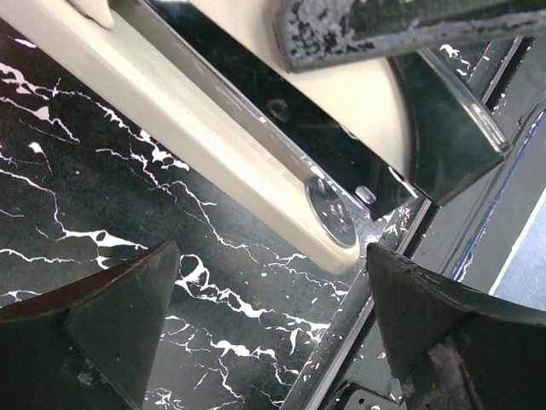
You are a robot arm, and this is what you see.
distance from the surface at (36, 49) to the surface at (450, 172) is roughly 23.0 centimeters
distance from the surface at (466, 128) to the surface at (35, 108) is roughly 22.6 centimeters
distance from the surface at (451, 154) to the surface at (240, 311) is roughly 21.4 centimeters
